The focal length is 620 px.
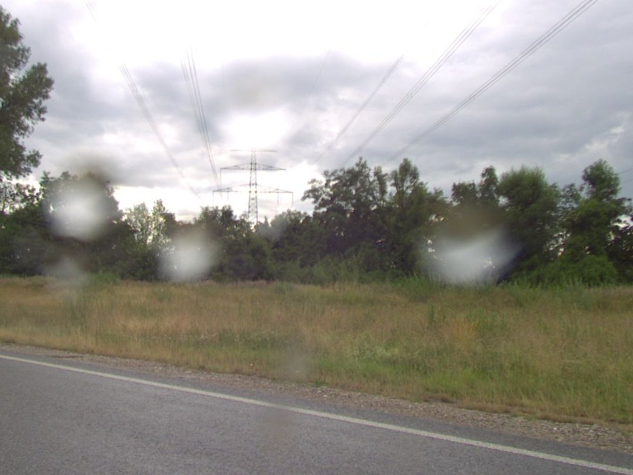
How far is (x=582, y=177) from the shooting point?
4353cm

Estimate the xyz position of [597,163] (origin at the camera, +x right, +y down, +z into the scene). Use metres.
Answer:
(18.00, -4.63, 43.12)

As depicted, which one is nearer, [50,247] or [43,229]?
[50,247]

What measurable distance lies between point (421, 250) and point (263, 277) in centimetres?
1203

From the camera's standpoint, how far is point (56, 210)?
192 ft

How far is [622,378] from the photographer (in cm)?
851

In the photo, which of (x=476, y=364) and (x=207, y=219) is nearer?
(x=476, y=364)

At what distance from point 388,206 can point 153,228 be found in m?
21.4

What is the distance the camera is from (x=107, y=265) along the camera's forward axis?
5478 centimetres

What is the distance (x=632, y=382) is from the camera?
8.38 meters

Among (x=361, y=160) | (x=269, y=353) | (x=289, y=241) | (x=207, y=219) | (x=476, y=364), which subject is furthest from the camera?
(x=207, y=219)

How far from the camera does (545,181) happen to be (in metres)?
45.8

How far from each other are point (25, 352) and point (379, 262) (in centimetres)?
3765

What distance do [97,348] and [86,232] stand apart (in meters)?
44.3

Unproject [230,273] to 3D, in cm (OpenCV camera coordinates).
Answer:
(-605, 244, 4262)

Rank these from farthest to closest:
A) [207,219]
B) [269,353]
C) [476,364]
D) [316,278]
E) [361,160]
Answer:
[207,219] → [361,160] → [316,278] → [269,353] → [476,364]

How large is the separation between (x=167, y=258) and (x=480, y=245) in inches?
916

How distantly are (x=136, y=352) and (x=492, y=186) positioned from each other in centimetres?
3835

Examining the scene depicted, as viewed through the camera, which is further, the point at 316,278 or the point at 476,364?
the point at 316,278

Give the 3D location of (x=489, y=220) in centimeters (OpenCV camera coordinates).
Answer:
(1209, -115, 4609)

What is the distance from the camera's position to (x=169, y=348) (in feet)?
36.1

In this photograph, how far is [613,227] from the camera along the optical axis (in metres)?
41.7

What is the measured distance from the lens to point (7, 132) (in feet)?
212
